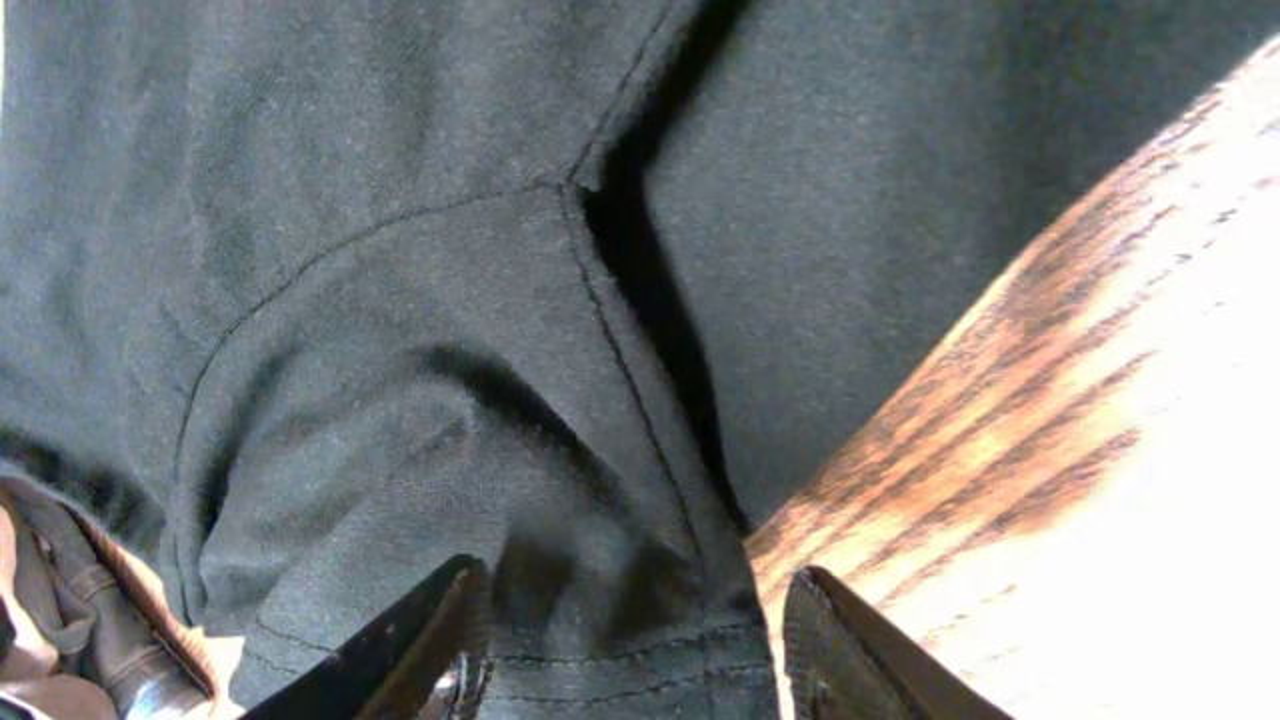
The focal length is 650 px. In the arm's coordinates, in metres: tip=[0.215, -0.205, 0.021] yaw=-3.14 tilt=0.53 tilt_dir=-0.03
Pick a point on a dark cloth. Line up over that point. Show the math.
Dark cloth: pixel (483, 273)
Where the gripper would land: (649, 576)
Offset right in the image ~ -0.029 m
Offset up in the image ~ 0.042 m
Image right, in the arm's axes = (cos(yaw), sin(yaw)) = (cos(-3.14), sin(-3.14)) = (-1.000, -0.002)
Image up, in the arm's axes = (-sin(yaw), cos(yaw)) = (0.002, -1.000)
Move = offset right * image right + offset up * image up = -0.029 * (-1.000, -0.002) + 0.042 * (0.002, -1.000) = (0.029, -0.042) m
Target = tip + move = (0.215, -0.205) + (0.029, -0.042) = (0.244, -0.247) m
Length of the move = sqrt(0.029**2 + (-0.042)**2) = 0.051 m
Already lined up (within 0.02 m)? 0.051 >= 0.02, so no
